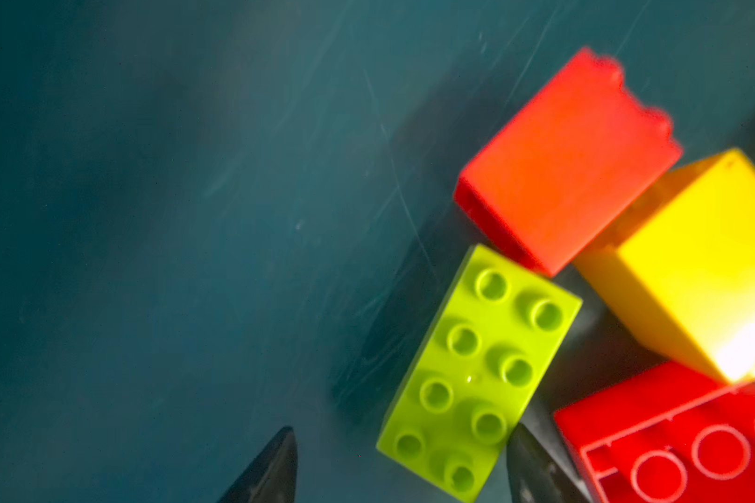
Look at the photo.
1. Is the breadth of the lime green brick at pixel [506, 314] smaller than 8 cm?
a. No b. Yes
b
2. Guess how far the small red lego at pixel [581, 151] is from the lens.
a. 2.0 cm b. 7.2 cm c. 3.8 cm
b
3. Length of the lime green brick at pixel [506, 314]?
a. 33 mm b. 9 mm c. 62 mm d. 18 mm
c
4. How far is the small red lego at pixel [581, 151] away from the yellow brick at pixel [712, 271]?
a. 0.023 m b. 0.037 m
b
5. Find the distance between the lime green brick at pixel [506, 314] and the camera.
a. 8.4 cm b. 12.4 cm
a
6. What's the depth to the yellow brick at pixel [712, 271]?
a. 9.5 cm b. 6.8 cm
b
